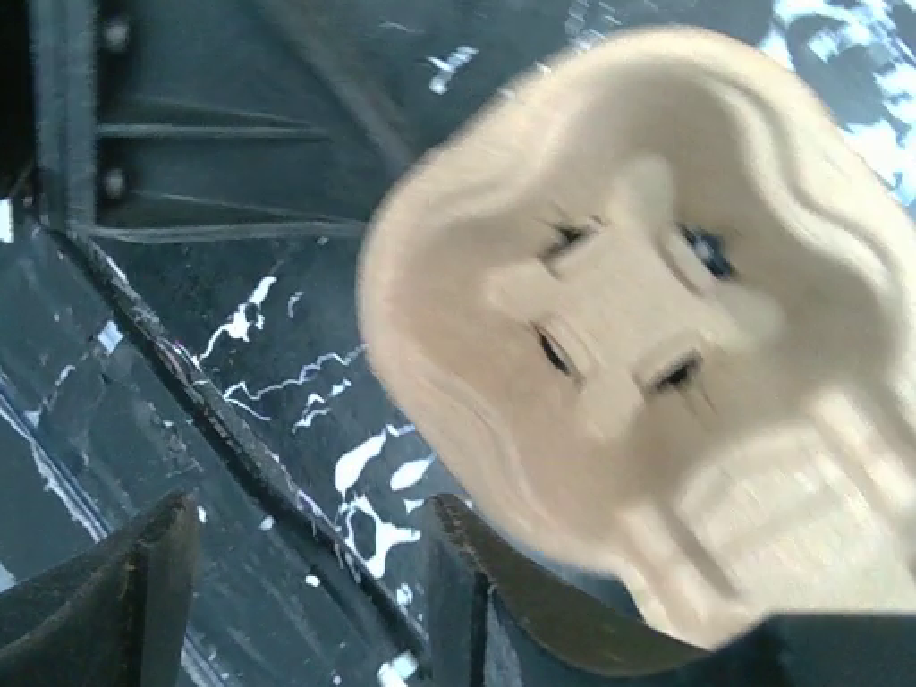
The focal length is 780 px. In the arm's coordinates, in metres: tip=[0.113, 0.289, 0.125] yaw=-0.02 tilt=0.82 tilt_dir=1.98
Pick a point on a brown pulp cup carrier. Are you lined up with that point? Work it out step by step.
Brown pulp cup carrier: pixel (652, 278)
Spot straight below the gripper: (457, 423)
Error right in the image ≈ 0.057 m
Error up in the image ≈ 0.045 m
Image right, in the arm's axes = (cos(yaw), sin(yaw)) = (cos(-0.02), sin(-0.02)) = (1.000, -0.020)
Image up, in the arm's axes = (-sin(yaw), cos(yaw)) = (0.020, 1.000)
Move = error right × image right + error up × image up = 0.057 × (1.000, -0.020) + 0.045 × (0.020, 1.000) = (0.058, 0.044) m
Goal = tip + move = (0.113, 0.289) + (0.058, 0.044) = (0.171, 0.333) m
Length of the move = √(0.058² + 0.044²) = 0.073 m
Lined up (within 0.02 m)? 0.073 ≥ 0.02, so no
